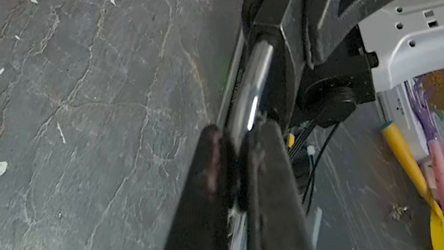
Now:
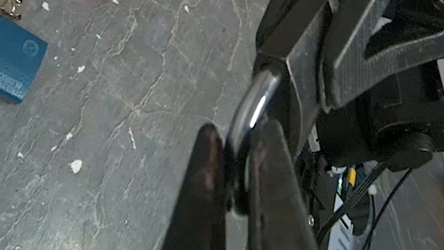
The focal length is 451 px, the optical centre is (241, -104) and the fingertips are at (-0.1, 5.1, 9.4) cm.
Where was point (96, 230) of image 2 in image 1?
[28, 228]
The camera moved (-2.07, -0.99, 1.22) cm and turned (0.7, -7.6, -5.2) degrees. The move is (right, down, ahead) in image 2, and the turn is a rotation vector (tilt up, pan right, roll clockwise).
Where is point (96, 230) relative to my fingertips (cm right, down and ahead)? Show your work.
Same point in image 1: (28, 228)
Lens distortion: small
Corrected for the turn = (28, 228) rotated by (-0.7, 7.6, 5.2) degrees = (68, 201)
Parallax in y = 201 − 230 = -29 px
Pixels from centre = 201 − (-104) = 305 px
Depth = (focal length × move down − pixels from centre × move ahead) ÷ parallax = (451 × (-0.99) − 305 × 1.22) ÷ (-29) = (-446.49 − 372.1) ÷ (-29) = -818.59 ÷ (-29) = 28.2 cm
Right of the camera ≈ -9.1 cm
Down from the camera ≈ 19.6 cm
From the fingertips = (right, down, depth) − fingertips = (-9.1, 19.6, 28.2) − (-0.1, 5.1, 9.4) = (-9.0, 14.5, 18.8) cm
Is that point where the fingertips would close? no
